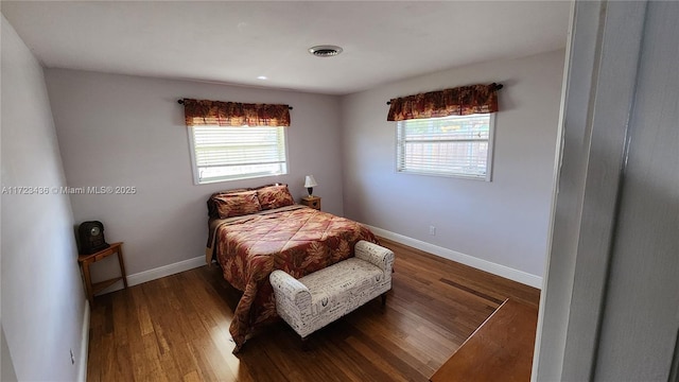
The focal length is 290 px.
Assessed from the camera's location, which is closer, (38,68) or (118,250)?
(38,68)

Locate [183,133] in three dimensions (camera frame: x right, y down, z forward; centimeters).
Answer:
(-184, -68, 335)

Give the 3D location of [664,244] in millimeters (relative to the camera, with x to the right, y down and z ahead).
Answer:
(348, 57, 305)

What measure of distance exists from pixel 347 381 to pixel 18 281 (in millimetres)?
1736

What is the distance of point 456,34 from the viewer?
2.04 meters

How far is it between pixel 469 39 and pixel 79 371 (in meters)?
3.50

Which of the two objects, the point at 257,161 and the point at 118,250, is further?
the point at 257,161

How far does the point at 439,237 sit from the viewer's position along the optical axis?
12.0 feet

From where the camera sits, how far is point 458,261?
11.4 ft

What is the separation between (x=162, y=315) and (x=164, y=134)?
75.5 inches

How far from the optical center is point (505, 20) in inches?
71.9

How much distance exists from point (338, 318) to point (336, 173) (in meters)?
2.84

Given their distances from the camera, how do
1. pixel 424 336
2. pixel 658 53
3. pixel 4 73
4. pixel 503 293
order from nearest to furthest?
pixel 658 53
pixel 4 73
pixel 424 336
pixel 503 293

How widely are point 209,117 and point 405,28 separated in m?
2.53

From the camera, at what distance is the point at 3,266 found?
97 cm

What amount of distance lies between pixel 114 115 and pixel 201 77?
36.8 inches

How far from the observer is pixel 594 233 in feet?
1.15

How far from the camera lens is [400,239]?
4.13 metres

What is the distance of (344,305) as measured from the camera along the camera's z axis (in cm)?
229

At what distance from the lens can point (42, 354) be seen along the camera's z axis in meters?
1.20

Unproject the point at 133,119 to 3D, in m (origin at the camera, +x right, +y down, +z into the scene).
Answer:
(-2.18, -0.76, 3.01)

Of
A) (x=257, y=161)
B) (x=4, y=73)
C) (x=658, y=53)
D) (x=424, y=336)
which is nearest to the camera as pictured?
(x=658, y=53)
